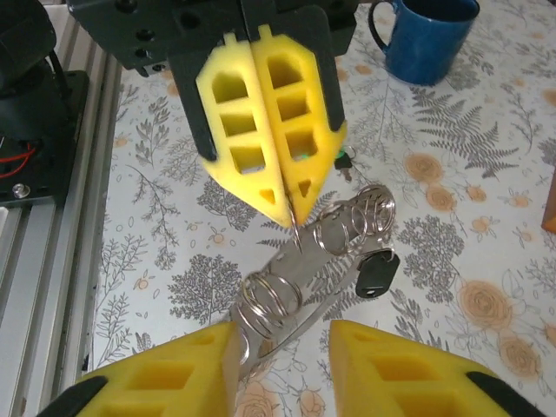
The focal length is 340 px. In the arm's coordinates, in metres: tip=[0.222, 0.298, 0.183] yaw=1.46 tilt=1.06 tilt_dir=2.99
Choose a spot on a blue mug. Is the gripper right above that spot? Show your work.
Blue mug: pixel (426, 35)
Going straight down, the gripper lands at: (269, 404)
Error right in the picture ≈ 0.173 m
Error up in the picture ≈ 0.348 m
Picture right, in the arm's axes = (cos(yaw), sin(yaw)) = (cos(1.46), sin(1.46)) = (0.111, 0.994)
Picture up, in the arm's axes = (-sin(yaw), cos(yaw)) = (-0.994, 0.111)
Move = error right × picture right + error up × picture up = 0.173 × (0.111, 0.994) + 0.348 × (-0.994, 0.111) = (-0.327, 0.211) m
New position = tip + move = (0.222, 0.298) + (-0.327, 0.211) = (-0.105, 0.509) m
Distance to move = √((-0.327)² + 0.211²) = 0.389 m
Lined up (within 0.02 m)? 0.389 ≥ 0.02, so no
